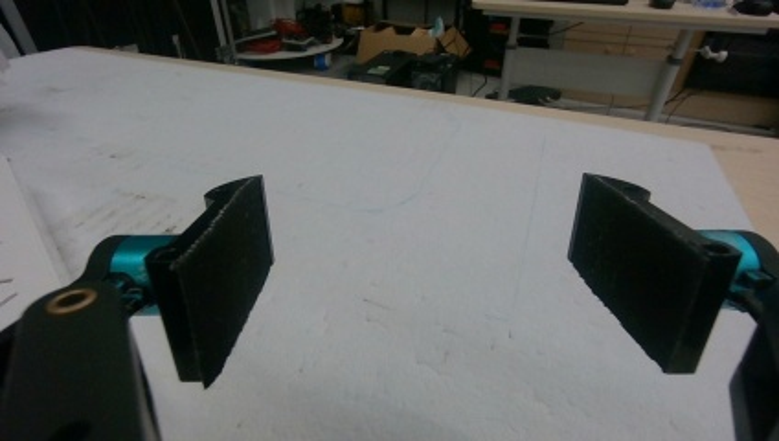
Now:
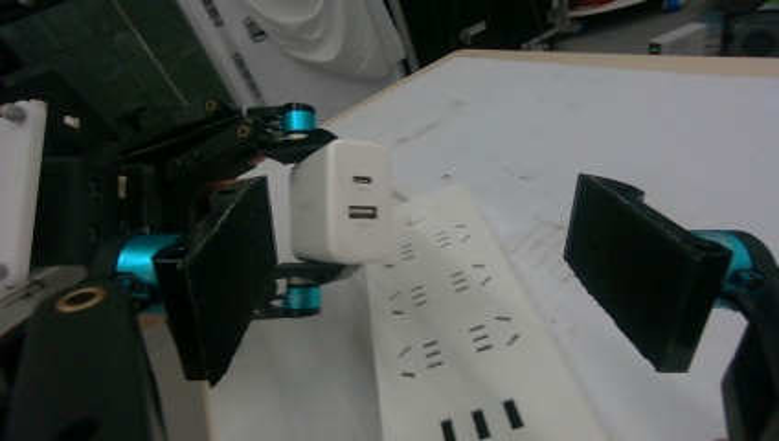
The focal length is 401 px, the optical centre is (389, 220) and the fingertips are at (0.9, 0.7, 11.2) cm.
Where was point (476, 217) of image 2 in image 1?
[15, 198]
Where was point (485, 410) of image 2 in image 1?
out of view
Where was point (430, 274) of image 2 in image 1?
out of view
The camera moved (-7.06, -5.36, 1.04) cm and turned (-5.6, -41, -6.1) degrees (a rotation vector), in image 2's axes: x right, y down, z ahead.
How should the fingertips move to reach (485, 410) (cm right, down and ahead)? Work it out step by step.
Match in image 1: out of view, so can't triangulate
Depth by eye ≈ 16.9 cm
Right of the camera = (x − centre x) × depth / focal length = (485 − 389) × 16.9 / 401 = 4.0 cm
Down from the camera = (y − centre y) × depth / focal length = (410 − 220) × 16.9 / 401 = 8.0 cm
Offset = (right, down, depth) − fingertips = (4.0, 8.0, 16.9) − (0.9, 0.7, 11.2) = (3.1, 7.3, 5.7) cm
If I closed now, would that point be between the fingertips? no
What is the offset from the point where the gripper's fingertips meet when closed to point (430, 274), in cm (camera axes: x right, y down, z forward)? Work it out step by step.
Match in image 1: out of view, so can't triangulate
Depth by eye ≈ 24.4 cm
Right of the camera = (x − centre x) × depth / focal length = (430 − 389) × 24.4 / 401 = 2.5 cm
Down from the camera = (y − centre y) × depth / focal length = (274 − 220) × 24.4 / 401 = 3.3 cm
Offset = (right, down, depth) − fingertips = (2.5, 3.3, 24.4) − (0.9, 0.7, 11.2) = (1.6, 2.6, 13.2) cm
If I closed now, would that point be between the fingertips? no
